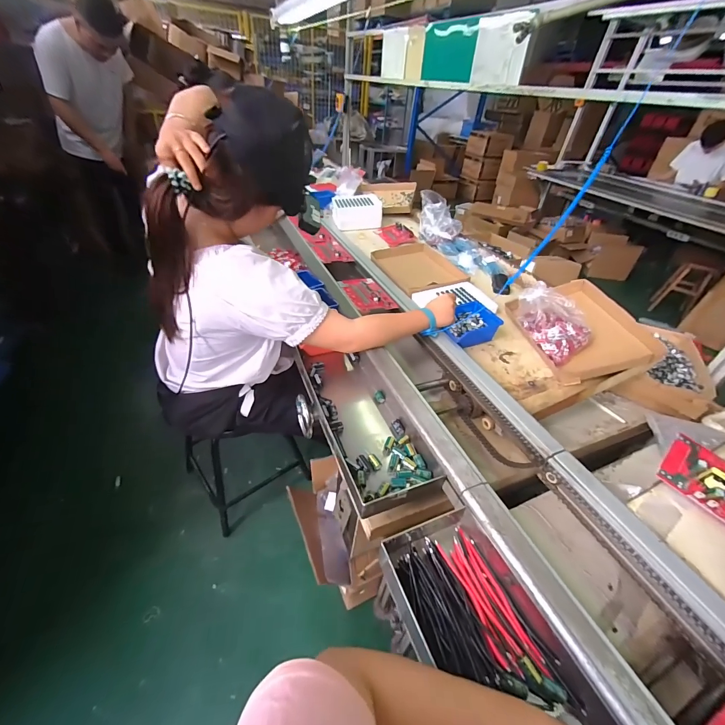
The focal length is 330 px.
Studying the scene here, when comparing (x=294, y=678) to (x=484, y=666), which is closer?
(x=294, y=678)

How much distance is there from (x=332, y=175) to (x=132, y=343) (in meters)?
1.677

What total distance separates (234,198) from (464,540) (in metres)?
0.699

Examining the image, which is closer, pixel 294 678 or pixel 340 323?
pixel 294 678

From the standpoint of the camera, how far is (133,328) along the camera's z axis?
214.7 centimetres

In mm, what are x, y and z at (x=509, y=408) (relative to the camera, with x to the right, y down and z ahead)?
(294, 93, 666)

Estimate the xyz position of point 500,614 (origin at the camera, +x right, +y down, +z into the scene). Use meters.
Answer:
(0.185, 0.336, 0.444)

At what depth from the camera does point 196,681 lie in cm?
85.5

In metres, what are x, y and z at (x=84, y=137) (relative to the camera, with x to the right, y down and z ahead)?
(-1.658, -1.344, 1.987)

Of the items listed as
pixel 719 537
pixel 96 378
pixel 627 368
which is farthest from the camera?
pixel 96 378

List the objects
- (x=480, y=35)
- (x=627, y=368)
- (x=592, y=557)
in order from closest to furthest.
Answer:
(x=592, y=557) < (x=627, y=368) < (x=480, y=35)

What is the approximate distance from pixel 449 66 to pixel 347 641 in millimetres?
2264

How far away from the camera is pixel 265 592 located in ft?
3.342

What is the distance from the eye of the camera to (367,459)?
60.4 centimetres

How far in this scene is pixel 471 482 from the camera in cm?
53.0

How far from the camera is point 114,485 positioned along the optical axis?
4.078 feet

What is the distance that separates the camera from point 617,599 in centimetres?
52.1

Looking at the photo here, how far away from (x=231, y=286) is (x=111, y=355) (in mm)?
1865

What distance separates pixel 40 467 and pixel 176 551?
0.686 meters

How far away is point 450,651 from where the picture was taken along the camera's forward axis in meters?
0.394

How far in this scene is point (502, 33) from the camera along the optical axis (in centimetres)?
128.7

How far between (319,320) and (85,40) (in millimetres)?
2336
